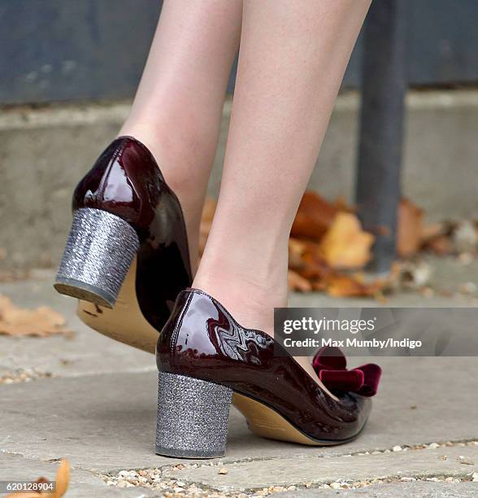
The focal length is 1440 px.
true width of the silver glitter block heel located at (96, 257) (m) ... 0.048
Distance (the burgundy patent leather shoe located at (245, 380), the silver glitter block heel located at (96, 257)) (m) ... 0.137
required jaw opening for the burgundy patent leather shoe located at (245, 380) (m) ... 0.090
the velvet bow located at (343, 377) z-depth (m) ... 1.106
